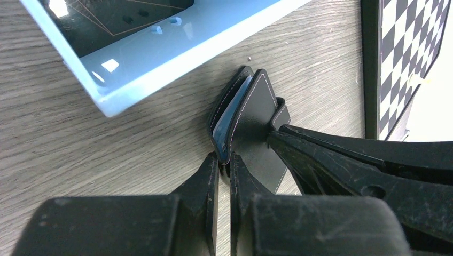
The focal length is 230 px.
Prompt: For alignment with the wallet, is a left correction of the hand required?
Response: Nope

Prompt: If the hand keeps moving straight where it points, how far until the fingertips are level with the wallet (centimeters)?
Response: 2.1

